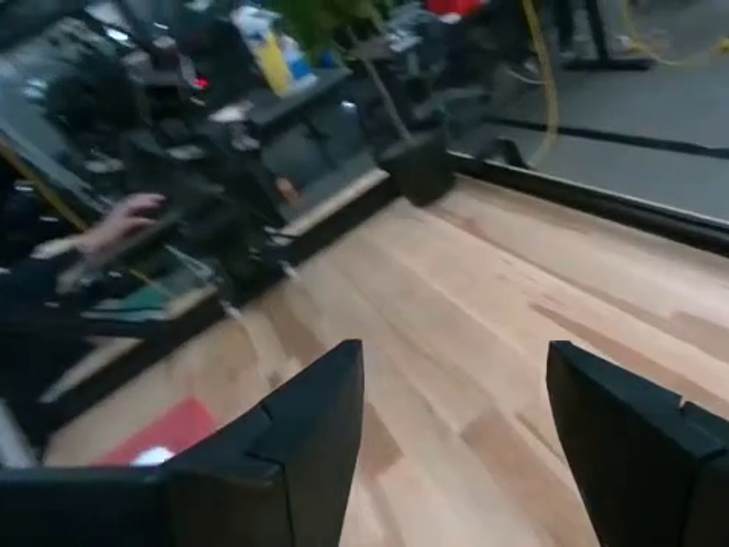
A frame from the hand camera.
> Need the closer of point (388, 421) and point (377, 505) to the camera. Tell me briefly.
Should be point (377, 505).
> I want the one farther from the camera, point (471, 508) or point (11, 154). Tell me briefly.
The farther one is point (11, 154).
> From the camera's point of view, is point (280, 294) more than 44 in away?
no
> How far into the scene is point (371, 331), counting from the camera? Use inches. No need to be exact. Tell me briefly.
The camera is 23 in from point (371, 331).
